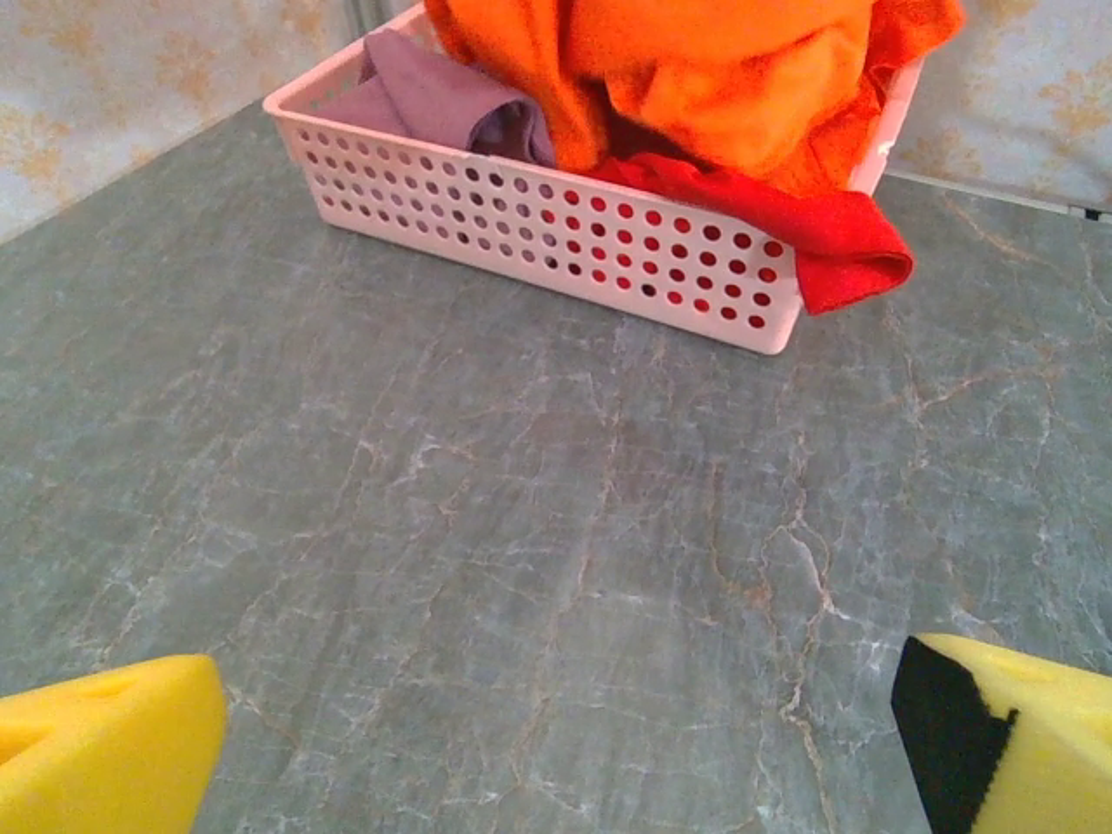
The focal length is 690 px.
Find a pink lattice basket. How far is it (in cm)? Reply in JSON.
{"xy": [628, 251], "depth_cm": 34.7}
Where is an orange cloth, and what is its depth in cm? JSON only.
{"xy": [767, 87], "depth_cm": 30.2}
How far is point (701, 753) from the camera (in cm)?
23.7
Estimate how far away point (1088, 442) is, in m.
0.31
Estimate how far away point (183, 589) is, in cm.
28.7
